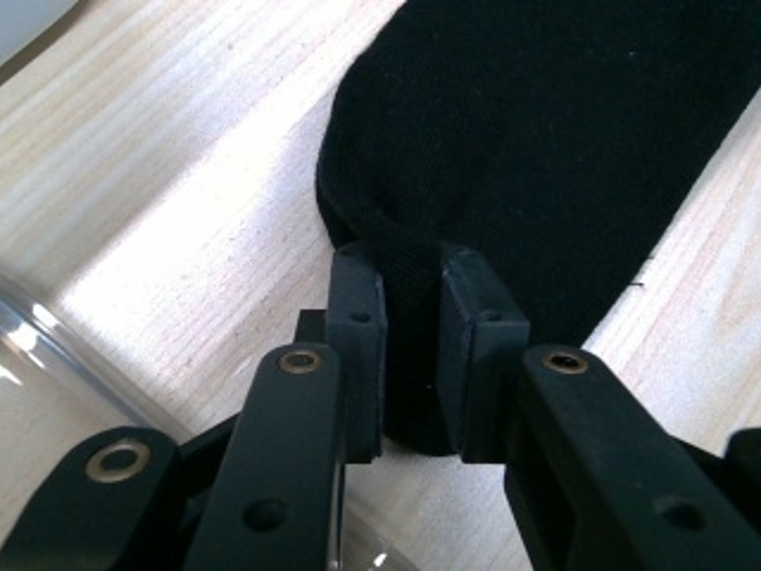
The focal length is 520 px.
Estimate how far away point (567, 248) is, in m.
0.111
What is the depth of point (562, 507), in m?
0.062
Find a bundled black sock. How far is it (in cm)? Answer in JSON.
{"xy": [533, 117], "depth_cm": 11.6}
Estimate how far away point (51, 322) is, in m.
0.105
